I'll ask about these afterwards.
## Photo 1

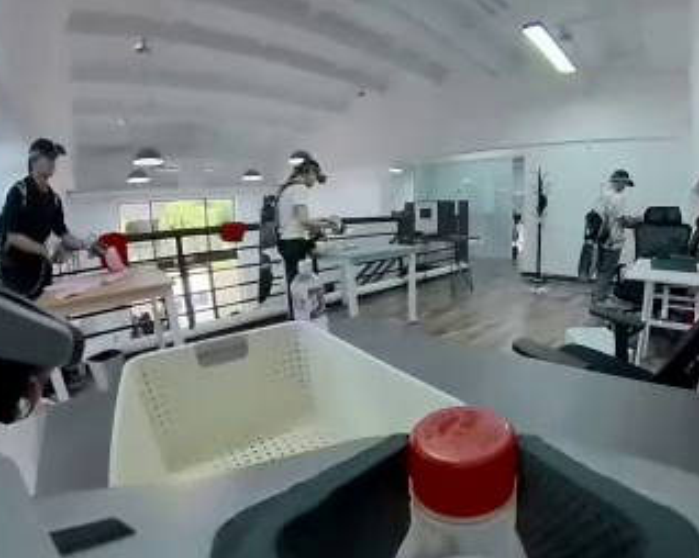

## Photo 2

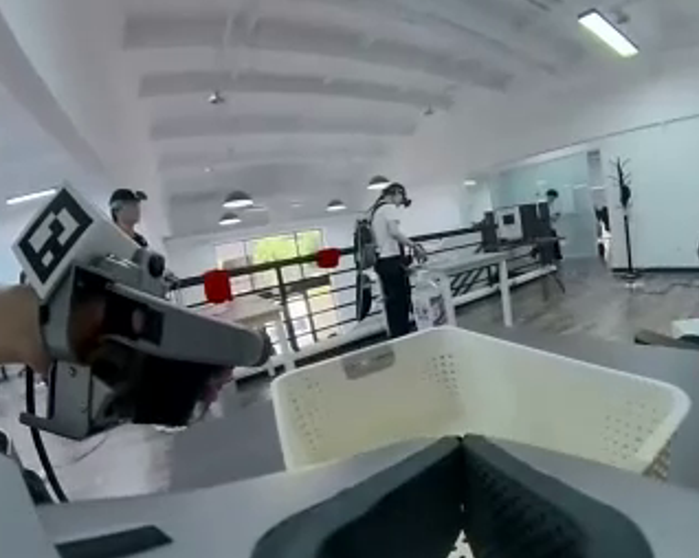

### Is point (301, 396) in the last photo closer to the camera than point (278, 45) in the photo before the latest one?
yes

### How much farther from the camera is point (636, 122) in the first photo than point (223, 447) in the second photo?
2.41 meters

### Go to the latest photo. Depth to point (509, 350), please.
0.34 meters

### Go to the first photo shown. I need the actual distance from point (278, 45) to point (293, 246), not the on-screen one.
3.69 meters

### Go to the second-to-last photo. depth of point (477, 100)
4.86 meters

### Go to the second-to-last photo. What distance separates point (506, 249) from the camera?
4.95 meters

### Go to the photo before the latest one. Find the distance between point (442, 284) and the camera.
4.73 meters

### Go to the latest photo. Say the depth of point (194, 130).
5.45 meters

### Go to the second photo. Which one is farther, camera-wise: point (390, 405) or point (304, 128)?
point (304, 128)

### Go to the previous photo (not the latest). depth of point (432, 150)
5.72 meters

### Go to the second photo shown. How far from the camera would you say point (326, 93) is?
4.97 meters

